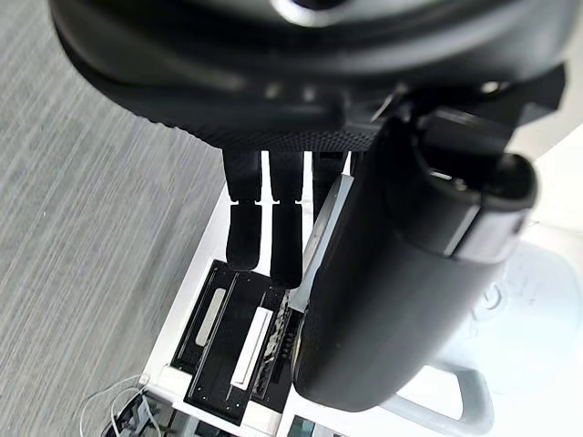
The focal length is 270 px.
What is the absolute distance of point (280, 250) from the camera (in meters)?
0.143

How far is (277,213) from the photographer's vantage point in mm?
148

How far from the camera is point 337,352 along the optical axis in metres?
0.062

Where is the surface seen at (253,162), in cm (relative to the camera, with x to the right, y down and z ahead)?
(-2.3, -3.1, 12.4)

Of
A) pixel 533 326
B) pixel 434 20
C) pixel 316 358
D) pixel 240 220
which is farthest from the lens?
pixel 240 220

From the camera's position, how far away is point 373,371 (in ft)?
0.204

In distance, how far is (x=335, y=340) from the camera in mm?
61

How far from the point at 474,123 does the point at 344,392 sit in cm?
6.6

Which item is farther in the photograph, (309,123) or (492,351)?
(492,351)

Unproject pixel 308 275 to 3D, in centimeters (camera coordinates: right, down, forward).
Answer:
(0.2, 2.0, 11.7)

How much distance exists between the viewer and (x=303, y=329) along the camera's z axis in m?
0.081

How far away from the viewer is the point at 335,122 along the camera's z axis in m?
0.054

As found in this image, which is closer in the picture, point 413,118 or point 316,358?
point 413,118

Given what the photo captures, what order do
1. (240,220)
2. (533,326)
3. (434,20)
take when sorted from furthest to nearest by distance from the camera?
(240,220), (533,326), (434,20)

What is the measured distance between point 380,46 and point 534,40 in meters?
0.024

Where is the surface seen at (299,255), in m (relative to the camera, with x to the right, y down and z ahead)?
(-0.002, 0.013, 0.140)

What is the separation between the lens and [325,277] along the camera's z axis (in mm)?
63

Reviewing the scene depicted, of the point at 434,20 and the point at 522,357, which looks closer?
the point at 434,20

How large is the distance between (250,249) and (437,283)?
10.6cm

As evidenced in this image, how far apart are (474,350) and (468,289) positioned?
7.3 centimetres

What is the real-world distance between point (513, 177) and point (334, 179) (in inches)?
2.74

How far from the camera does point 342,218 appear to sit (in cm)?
5.8

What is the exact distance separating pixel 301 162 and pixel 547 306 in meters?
0.113
